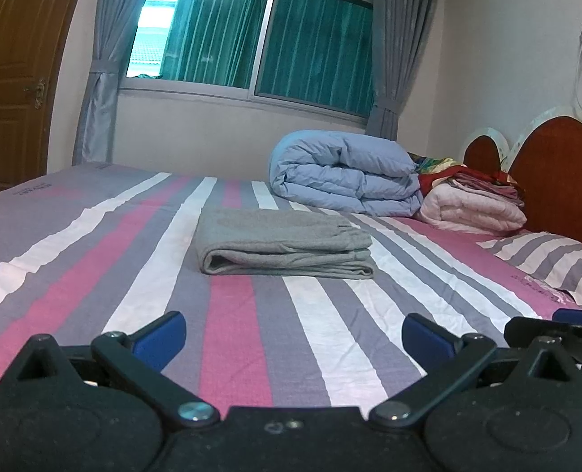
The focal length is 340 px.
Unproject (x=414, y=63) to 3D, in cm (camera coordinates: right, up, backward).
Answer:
(80.3, 112.7, -185.7)

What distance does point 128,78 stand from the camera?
164.5 centimetres

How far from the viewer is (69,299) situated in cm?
31.9

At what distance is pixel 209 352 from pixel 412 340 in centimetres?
21.4

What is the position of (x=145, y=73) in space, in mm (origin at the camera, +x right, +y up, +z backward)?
(-881, 987, -1714)

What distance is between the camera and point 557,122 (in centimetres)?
102.1

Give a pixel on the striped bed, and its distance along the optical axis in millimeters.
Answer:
[236, 327], 340 millimeters

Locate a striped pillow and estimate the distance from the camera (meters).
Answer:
(572, 264), 0.679 meters

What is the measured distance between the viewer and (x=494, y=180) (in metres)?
1.212

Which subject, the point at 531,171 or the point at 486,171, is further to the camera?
the point at 486,171

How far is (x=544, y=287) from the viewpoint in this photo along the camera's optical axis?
26.42 inches

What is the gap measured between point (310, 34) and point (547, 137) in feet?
4.953

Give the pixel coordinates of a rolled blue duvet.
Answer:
(344, 174)

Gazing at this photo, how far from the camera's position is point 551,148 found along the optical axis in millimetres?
1063

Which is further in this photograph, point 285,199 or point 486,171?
point 486,171

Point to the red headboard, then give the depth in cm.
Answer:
[572, 174], 95.3 cm

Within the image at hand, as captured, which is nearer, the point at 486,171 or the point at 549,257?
the point at 549,257

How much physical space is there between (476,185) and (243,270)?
105.7cm

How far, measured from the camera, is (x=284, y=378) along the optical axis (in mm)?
269

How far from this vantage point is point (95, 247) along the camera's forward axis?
47.4cm

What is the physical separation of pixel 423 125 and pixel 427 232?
1.381 m
